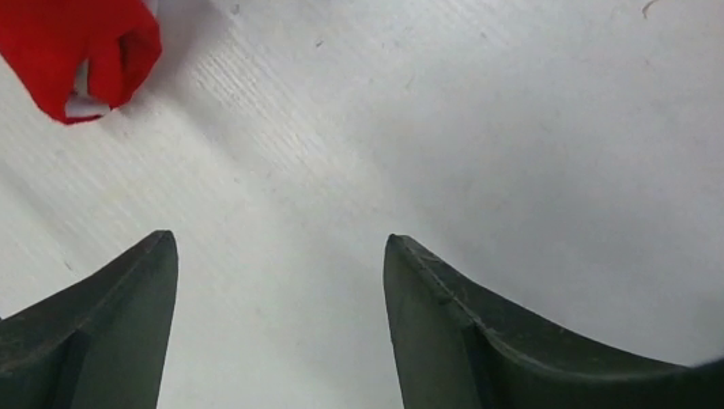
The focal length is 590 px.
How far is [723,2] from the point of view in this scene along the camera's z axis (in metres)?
0.210

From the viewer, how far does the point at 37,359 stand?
6.8cm

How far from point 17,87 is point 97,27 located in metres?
0.095

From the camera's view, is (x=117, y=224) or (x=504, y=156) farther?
(x=117, y=224)

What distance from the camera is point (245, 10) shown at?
0.768ft

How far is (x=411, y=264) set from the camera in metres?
0.120

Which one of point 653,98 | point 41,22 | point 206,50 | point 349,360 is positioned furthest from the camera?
point 349,360

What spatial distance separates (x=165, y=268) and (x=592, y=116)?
6.49 inches

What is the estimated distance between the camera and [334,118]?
239 mm

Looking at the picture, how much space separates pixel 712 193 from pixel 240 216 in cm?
18.1

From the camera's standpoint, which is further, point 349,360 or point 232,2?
point 349,360

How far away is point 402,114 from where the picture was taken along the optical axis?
0.235 meters

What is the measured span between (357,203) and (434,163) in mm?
35

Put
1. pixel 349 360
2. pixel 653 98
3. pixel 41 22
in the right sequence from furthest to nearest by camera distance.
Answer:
1. pixel 349 360
2. pixel 653 98
3. pixel 41 22

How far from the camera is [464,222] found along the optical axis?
242 mm

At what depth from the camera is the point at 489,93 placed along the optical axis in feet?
0.749

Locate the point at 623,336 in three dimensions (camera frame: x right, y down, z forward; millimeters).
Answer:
(100, 50, 243)

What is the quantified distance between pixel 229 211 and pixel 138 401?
15.3 cm

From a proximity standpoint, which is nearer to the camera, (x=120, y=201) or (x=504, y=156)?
(x=504, y=156)

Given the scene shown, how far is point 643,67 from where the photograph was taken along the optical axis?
8.60 inches

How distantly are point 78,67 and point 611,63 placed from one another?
0.191m

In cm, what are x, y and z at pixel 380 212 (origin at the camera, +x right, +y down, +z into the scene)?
(0.7, 0.3, 24.6)

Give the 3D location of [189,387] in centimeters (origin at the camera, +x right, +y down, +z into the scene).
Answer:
(-8.4, 8.9, 28.3)
